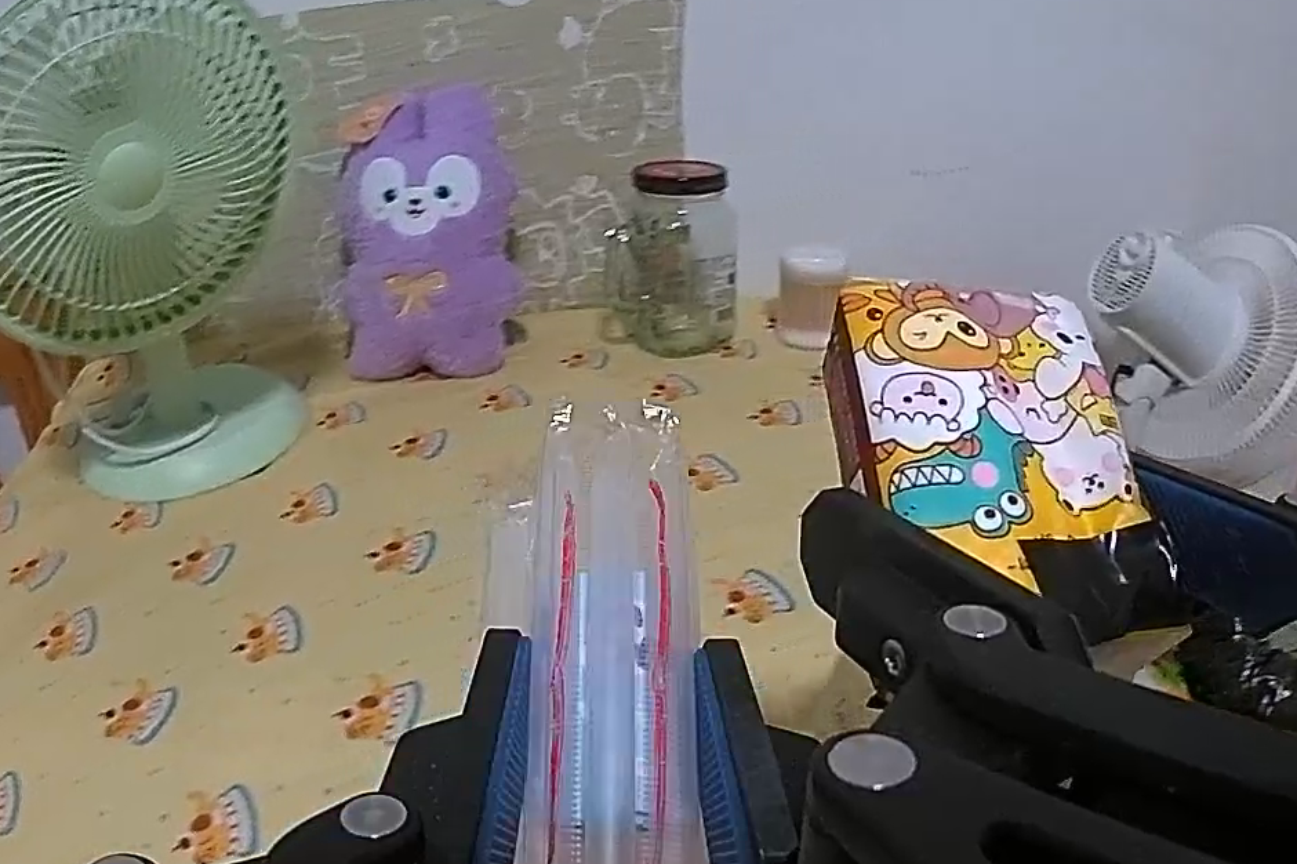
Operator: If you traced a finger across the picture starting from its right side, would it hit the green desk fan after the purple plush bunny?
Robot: Yes
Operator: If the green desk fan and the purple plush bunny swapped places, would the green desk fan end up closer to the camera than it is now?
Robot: No
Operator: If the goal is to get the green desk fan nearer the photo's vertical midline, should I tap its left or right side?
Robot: Left
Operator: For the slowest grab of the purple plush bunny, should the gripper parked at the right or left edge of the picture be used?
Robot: Right
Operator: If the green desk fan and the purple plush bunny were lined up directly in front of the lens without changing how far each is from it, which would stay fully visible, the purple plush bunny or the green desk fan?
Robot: The green desk fan
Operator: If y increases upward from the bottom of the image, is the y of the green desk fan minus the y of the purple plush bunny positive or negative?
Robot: Positive
